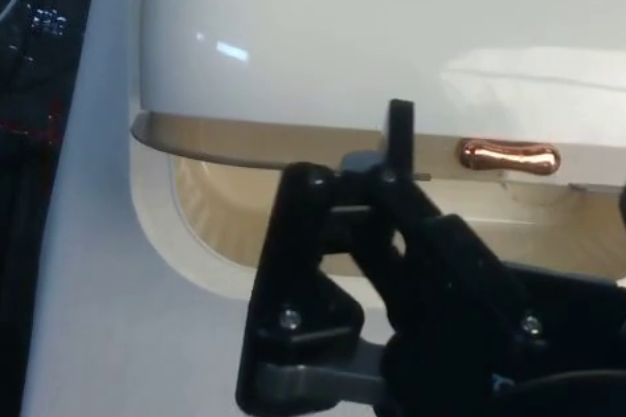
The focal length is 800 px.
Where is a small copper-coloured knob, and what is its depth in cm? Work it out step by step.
Position in the image: (507, 158)
Opposite edges: (458, 153), (560, 160)
Size in the image = sqrt((560 - 458)^2 + (160 - 153)^2) = 102 px
Physical size ≈ 4.4 cm
Distance from the camera = focal length * physical size / size in the image = 800 * 4.4 / 102 = 34.5 cm
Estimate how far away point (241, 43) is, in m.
0.327
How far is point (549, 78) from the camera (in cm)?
33.6
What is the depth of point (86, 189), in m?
0.596
